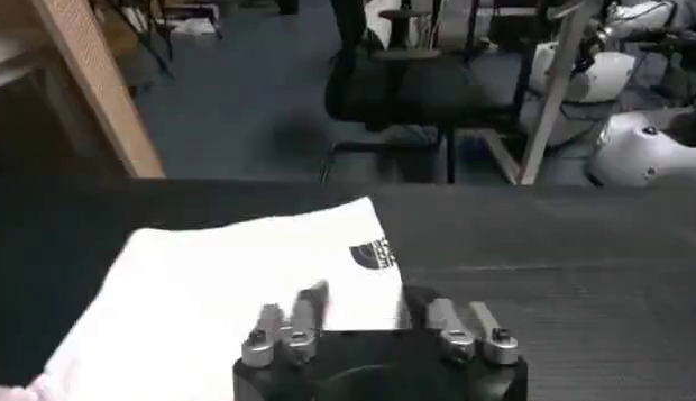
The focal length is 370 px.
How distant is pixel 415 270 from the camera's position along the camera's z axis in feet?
0.750

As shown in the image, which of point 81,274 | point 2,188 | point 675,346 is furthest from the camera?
point 2,188

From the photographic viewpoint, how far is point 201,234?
0.260m

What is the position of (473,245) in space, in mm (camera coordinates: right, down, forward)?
(83, 30, 243)

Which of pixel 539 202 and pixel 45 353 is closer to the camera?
pixel 45 353

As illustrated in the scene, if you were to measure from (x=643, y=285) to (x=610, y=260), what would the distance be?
0.022 meters

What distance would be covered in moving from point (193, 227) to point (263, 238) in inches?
2.20

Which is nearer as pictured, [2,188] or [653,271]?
[653,271]

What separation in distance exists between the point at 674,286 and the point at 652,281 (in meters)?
0.011

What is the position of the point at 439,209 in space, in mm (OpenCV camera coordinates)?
(68, 7, 272)

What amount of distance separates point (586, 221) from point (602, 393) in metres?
0.127

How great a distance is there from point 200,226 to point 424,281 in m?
0.165

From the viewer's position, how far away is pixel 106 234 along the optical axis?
0.868 ft

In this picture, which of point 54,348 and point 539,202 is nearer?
point 54,348

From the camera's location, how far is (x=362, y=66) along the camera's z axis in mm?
1278

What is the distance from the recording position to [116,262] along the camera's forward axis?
241mm

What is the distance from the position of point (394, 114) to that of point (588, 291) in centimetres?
111.9

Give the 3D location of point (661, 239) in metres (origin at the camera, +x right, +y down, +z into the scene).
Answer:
(0.210, 0.026, 0.240)

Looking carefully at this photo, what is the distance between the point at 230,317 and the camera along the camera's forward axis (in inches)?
8.17

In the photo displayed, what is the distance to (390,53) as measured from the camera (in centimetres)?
107.9

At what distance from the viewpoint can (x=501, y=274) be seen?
0.733 feet

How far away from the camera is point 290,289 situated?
0.221 m

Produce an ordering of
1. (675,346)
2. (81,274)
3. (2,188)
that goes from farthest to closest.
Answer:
1. (2,188)
2. (81,274)
3. (675,346)
